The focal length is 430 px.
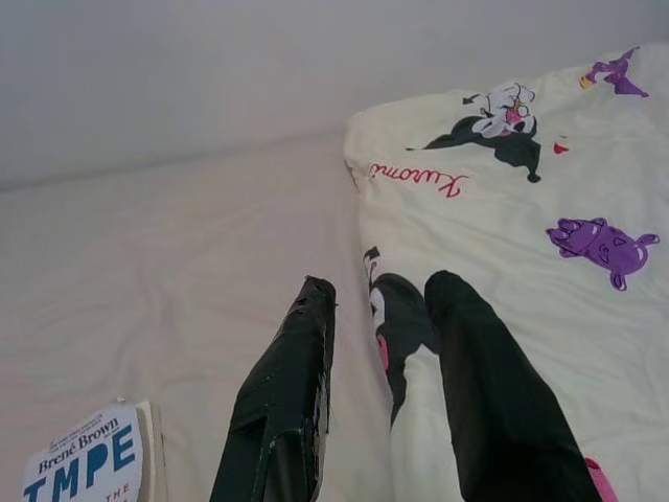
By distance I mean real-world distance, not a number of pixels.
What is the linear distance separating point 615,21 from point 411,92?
405 mm

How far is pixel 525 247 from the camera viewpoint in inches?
20.26

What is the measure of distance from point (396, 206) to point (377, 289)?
0.478 feet

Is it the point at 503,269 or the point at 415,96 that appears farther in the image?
the point at 415,96

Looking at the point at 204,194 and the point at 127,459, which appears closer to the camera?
the point at 127,459

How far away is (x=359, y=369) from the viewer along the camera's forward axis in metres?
0.483

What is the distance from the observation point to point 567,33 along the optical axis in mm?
835

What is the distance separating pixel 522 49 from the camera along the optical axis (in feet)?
2.780

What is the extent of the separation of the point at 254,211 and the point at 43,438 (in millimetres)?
437

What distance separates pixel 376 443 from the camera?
0.421 meters

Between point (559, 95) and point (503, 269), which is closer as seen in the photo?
point (503, 269)

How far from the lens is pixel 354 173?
2.416 feet

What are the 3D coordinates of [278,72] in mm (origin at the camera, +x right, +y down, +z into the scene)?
(-124, -360, 857)

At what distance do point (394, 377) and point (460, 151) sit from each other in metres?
0.393

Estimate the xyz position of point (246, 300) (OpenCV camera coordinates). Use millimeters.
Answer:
(-131, 68, 599)

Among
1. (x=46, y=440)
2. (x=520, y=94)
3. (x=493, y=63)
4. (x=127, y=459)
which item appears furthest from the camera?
(x=493, y=63)

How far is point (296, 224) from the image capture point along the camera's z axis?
2.325 feet

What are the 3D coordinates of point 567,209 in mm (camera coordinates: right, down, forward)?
(292, -54, 551)

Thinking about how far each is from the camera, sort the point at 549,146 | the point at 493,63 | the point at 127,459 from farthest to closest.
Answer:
the point at 493,63, the point at 549,146, the point at 127,459

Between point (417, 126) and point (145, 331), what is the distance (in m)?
0.551

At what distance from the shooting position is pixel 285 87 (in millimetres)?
874

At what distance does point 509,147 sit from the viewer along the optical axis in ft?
2.170

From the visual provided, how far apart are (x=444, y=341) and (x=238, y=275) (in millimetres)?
580
